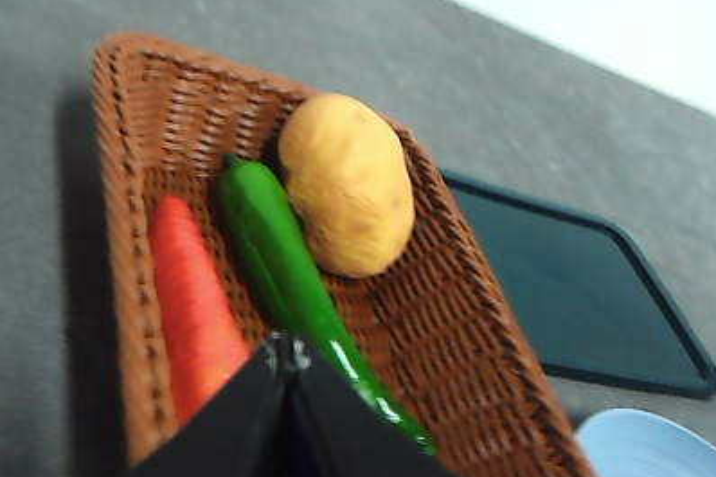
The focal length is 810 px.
[request] From the camera, which is not to the right of the other, the potato or the carrot?
[reply] the carrot
[request] To drag a cursor across this photo from the carrot to the potato, which way would you move the mouse, left or right?
[reply] right
[request] In OpenGL-style texture coordinates with v = 0 at the bottom of the image, which has the greater v, the potato or the carrot?
[reply] the potato
